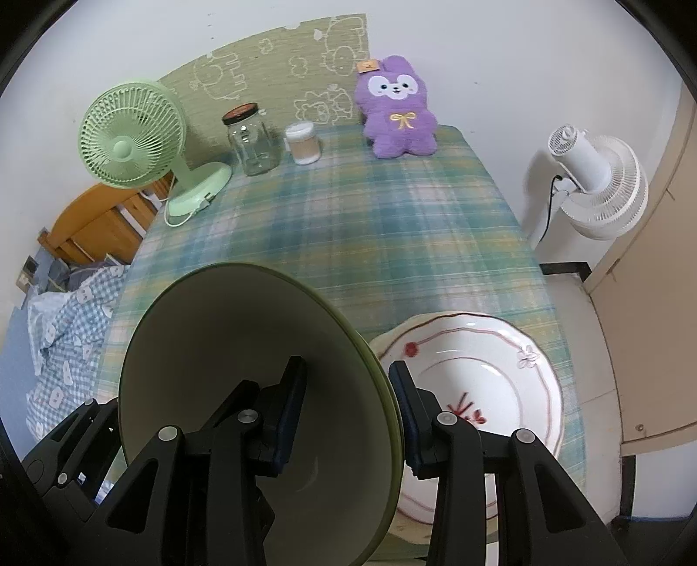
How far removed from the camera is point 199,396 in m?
0.123

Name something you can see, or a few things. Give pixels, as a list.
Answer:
- white fan [597, 178]

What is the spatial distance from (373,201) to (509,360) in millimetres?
291

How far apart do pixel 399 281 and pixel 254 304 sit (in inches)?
8.79

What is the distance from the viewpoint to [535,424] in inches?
6.61

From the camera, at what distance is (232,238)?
395 mm

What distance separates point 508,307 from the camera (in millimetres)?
269

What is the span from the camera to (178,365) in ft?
0.381

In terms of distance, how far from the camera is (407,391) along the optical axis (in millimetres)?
92

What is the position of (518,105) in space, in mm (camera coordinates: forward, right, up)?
(417, 413, 463)

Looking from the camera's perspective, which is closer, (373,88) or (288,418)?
(288,418)

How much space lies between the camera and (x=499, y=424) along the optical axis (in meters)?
0.188

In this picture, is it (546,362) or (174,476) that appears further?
(546,362)

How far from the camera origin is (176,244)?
422 mm

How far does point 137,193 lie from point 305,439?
848 millimetres

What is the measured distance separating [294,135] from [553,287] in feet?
4.177

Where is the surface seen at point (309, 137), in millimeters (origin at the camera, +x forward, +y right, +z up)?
(422, -68, 292)

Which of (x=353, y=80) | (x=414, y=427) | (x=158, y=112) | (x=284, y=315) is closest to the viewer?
(x=414, y=427)
